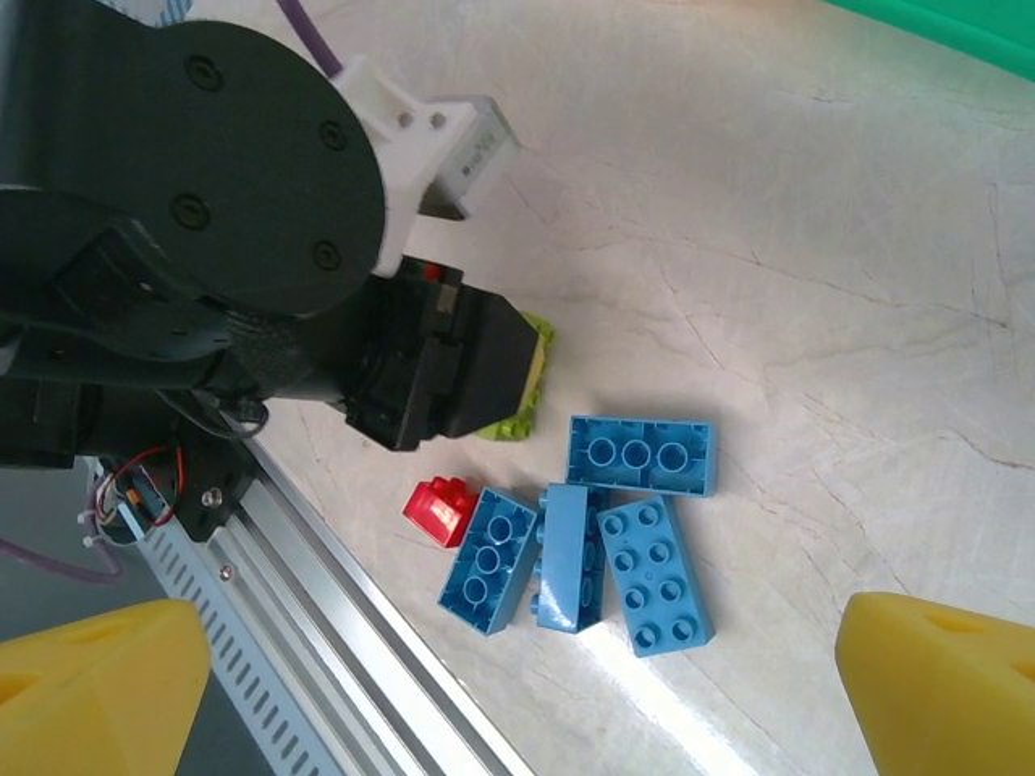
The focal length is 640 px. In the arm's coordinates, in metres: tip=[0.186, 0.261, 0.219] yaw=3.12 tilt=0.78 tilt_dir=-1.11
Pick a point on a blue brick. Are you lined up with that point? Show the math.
Blue brick: pixel (659, 590)
Spot straight below the gripper: (721, 560)
Offset right in the image ≈ -0.023 m
Offset up in the image ≈ -0.011 m
Image right, in the arm's axes = (cos(yaw), sin(yaw)) = (cos(3.12), sin(3.12)) = (-1.000, 0.022)
Image up, in the arm's axes = (-sin(yaw), cos(yaw)) = (-0.022, -1.000)
Move = offset right × image right + offset up × image up = -0.023 × (-1.000, 0.022) + (-0.011) × (-0.022, -1.000) = (0.023, 0.010) m
Goal = tip + move = (0.186, 0.261) + (0.023, 0.010) = (0.209, 0.271) m
Length of the move = √(0.023² + 0.010²) = 0.025 m
Lined up (within 0.02 m)? 0.025 ≥ 0.02, so no
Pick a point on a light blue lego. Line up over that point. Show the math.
Light blue lego: pixel (497, 553)
Spot straight below the gripper: (721, 560)
Offset right in the image ≈ -0.099 m
Offset up in the image ≈ 0.004 m
Image right, in the arm's axes = (cos(yaw), sin(yaw)) = (cos(3.12), sin(3.12)) = (-1.000, 0.022)
Image up, in the arm's axes = (-sin(yaw), cos(yaw)) = (-0.022, -1.000)
Move = offset right × image right + offset up × image up = -0.099 × (-1.000, 0.022) + 0.004 × (-0.022, -1.000) = (0.099, -0.006) m
Goal = tip + move = (0.186, 0.261) + (0.099, -0.006) = (0.285, 0.255) m
Length of the move = √(0.099² + (-0.006)²) = 0.099 m
Lined up before moving (within 0.02 m)? 0.099 ≥ 0.02, so no
